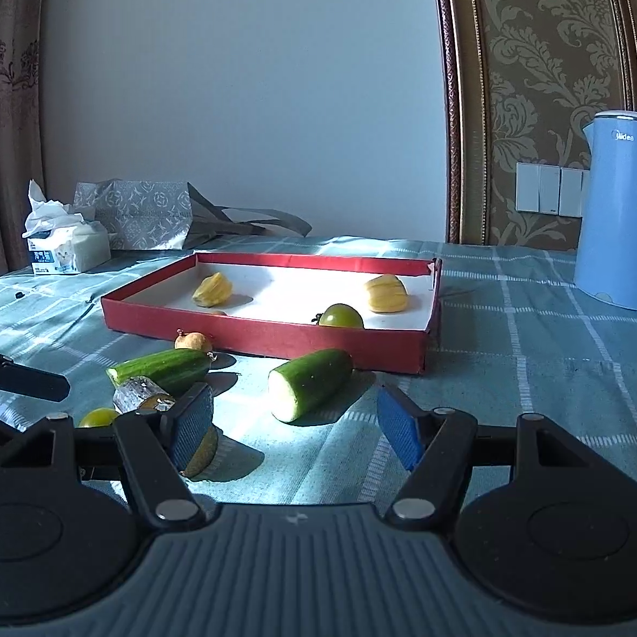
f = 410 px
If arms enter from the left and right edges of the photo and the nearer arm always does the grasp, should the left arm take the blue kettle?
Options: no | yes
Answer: no
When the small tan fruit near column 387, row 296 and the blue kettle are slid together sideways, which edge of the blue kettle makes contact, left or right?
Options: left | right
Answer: left
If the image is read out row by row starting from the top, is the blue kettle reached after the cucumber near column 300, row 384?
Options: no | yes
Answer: no
